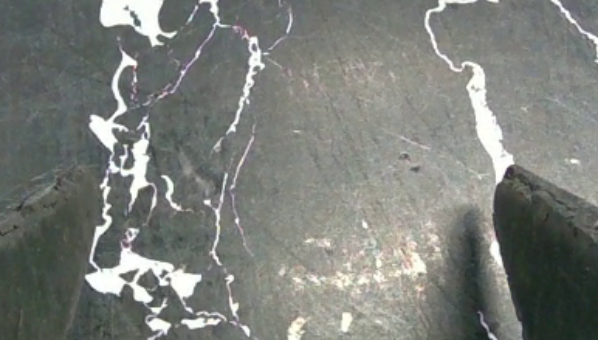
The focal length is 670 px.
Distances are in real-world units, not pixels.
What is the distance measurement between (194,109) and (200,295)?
4.6 cm

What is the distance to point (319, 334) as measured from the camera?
0.509 ft

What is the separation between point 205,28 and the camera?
6.94 inches

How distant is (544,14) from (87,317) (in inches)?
5.50

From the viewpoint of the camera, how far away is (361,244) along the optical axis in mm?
161

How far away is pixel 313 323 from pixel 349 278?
0.013 m

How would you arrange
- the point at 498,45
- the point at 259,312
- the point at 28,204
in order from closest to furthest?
the point at 28,204
the point at 259,312
the point at 498,45

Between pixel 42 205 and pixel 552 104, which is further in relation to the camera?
pixel 552 104

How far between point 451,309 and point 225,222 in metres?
0.056

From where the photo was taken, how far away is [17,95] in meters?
0.170

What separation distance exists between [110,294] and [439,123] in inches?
3.51

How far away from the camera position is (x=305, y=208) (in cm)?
16.3

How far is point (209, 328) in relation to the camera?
0.155 meters

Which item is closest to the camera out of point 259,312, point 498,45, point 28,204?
point 28,204

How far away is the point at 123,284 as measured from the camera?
0.516 ft

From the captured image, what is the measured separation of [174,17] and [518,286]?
4.25 inches

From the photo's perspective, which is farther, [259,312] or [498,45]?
[498,45]

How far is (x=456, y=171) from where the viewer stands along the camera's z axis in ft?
0.547

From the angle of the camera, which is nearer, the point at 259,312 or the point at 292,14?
the point at 259,312

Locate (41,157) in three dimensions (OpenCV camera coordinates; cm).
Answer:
(-6.3, -0.3, 16.5)

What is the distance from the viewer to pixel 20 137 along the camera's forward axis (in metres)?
0.167

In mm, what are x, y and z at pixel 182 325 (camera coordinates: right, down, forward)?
(-26, 34, 155)

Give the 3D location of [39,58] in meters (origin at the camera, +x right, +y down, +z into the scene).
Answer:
(-0.067, -0.029, 0.173)
